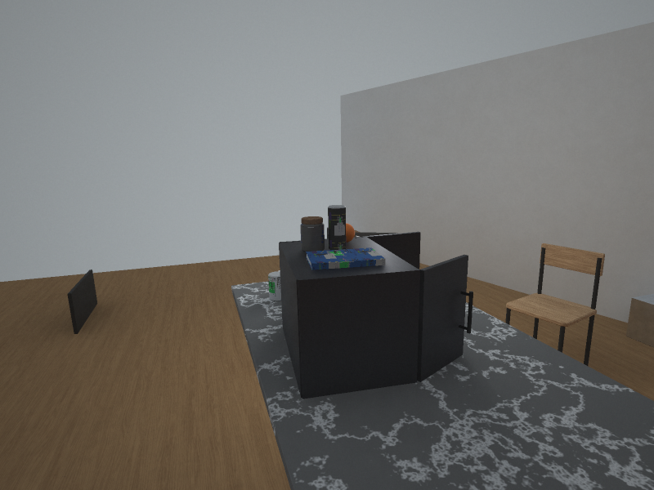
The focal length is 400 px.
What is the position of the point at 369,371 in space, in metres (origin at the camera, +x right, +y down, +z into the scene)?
(0.109, 0.320, 1.022)

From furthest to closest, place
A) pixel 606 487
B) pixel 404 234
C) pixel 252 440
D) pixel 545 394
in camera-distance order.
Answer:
pixel 252 440, pixel 404 234, pixel 545 394, pixel 606 487

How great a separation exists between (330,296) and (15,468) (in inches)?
86.11

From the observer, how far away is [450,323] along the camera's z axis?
1117 mm

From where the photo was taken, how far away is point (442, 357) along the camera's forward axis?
1114 mm

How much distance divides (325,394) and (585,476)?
0.551 metres

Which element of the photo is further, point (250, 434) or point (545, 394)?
point (250, 434)

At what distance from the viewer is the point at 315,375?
992mm

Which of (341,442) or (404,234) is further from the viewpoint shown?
(404,234)

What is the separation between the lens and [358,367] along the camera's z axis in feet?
3.324

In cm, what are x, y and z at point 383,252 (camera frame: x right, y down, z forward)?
(16.6, 2.3, 117.6)

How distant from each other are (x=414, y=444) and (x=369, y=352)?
24.0cm

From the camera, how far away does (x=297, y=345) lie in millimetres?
1010

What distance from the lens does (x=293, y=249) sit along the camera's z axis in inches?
48.83

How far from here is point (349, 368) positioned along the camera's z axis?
1008mm

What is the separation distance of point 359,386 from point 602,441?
526 millimetres

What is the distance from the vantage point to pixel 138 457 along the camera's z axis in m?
2.110
